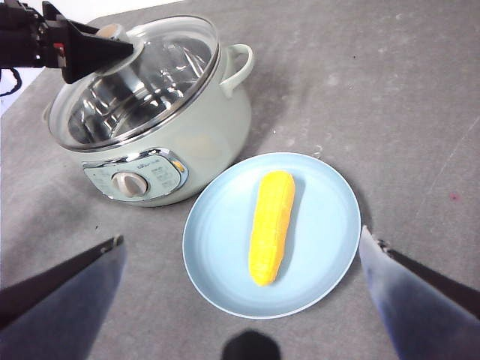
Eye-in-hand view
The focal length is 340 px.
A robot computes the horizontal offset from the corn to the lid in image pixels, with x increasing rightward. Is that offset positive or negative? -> negative
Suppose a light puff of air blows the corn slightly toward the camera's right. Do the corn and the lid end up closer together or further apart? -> further apart
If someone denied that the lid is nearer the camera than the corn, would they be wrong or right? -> right
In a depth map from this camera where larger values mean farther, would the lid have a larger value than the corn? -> yes
